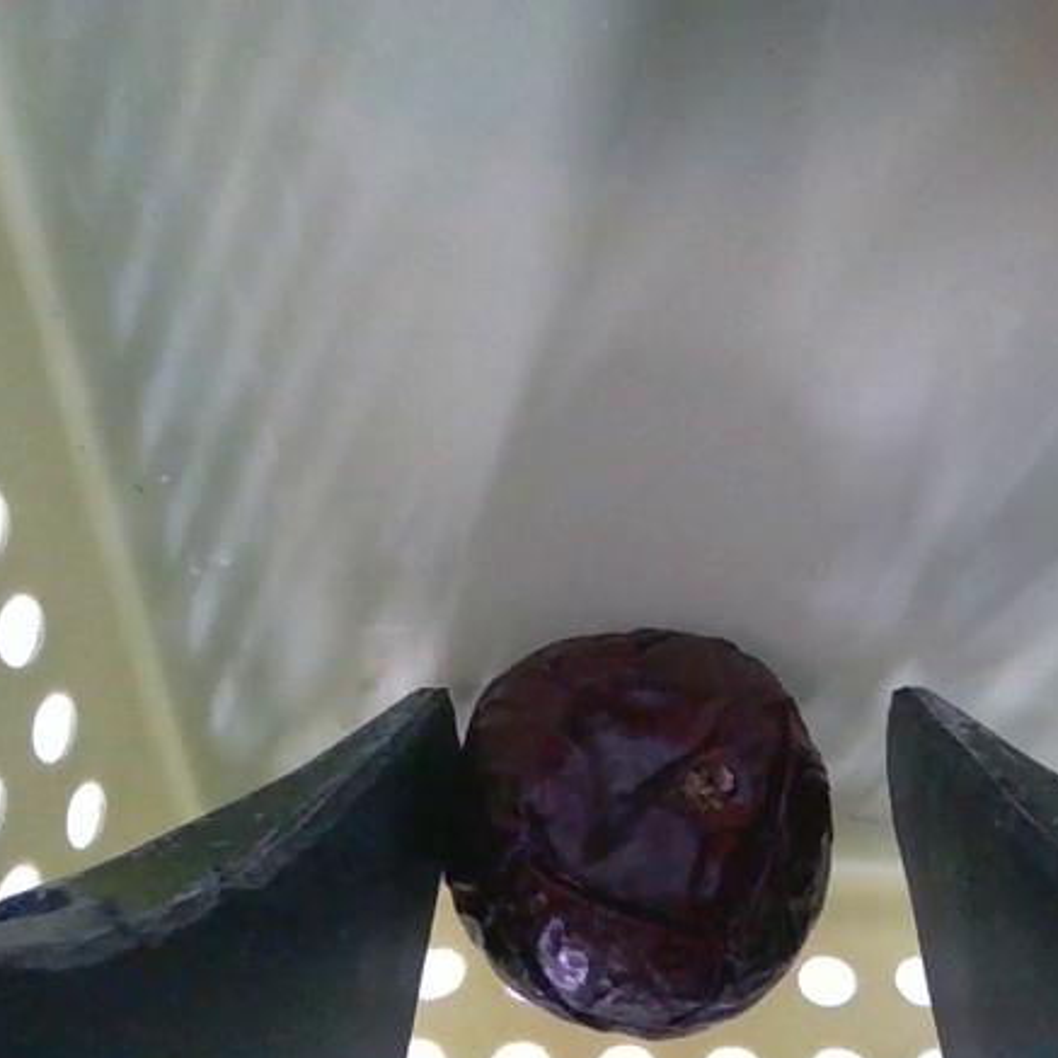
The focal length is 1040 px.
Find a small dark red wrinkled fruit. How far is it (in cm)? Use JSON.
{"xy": [640, 824], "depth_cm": 12.1}
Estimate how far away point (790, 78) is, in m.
0.11
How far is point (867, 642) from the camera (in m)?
0.15
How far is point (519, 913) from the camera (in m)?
0.12
